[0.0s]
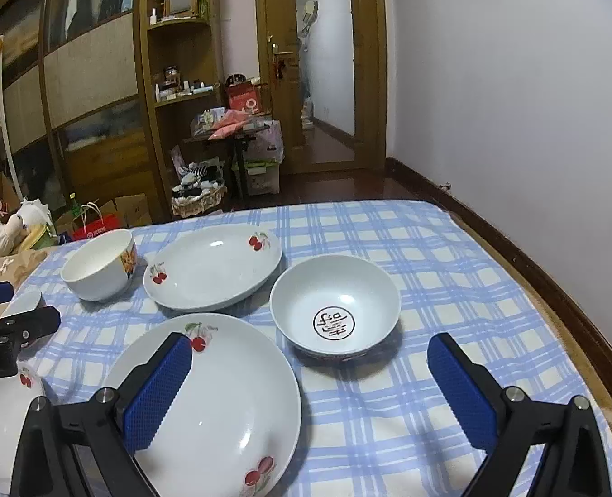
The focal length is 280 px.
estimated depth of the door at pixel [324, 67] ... 1.69 meters
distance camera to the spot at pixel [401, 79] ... 1.66 meters
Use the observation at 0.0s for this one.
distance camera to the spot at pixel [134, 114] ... 1.17 meters
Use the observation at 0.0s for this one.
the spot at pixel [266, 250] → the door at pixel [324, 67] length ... 1.86 meters
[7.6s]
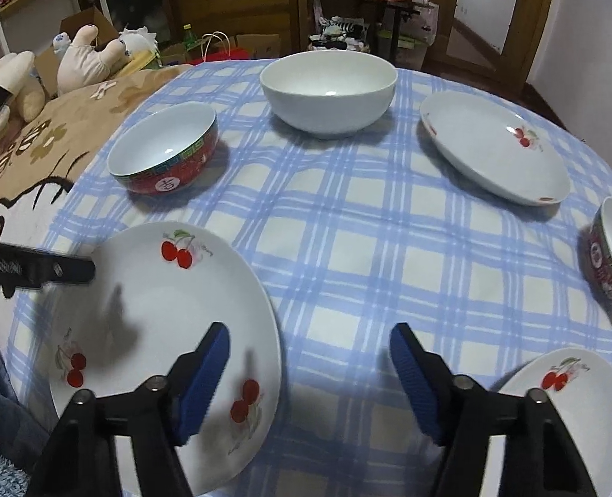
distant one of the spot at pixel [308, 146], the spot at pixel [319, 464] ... The spot at pixel [308, 146]
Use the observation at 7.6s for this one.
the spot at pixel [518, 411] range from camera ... 0.06 meters
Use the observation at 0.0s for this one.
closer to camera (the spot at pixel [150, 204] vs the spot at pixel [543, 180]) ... The spot at pixel [543, 180]
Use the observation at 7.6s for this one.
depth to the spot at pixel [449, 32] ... 1.23 meters
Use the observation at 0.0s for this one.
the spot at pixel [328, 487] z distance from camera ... 0.14 meters
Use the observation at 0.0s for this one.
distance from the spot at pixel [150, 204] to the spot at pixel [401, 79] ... 1.85 meters
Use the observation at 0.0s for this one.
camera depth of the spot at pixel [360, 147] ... 2.03 meters
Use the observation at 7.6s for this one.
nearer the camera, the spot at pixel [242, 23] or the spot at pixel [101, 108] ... The spot at pixel [101, 108]
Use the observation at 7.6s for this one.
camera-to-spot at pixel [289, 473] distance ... 0.12 meters
